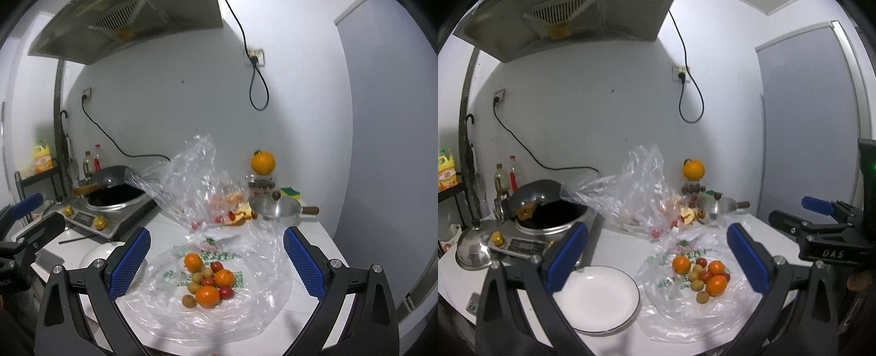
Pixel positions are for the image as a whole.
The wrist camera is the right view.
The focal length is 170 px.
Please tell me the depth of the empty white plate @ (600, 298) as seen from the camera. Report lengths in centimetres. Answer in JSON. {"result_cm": 26.0}
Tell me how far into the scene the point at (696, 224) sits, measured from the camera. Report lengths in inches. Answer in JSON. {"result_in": 23.0}
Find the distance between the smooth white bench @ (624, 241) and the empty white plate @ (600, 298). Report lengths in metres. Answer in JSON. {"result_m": 0.235}
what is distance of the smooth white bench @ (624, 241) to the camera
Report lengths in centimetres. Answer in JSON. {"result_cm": 49.0}
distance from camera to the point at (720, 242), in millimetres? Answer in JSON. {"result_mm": 419}
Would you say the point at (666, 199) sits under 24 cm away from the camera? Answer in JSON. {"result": false}
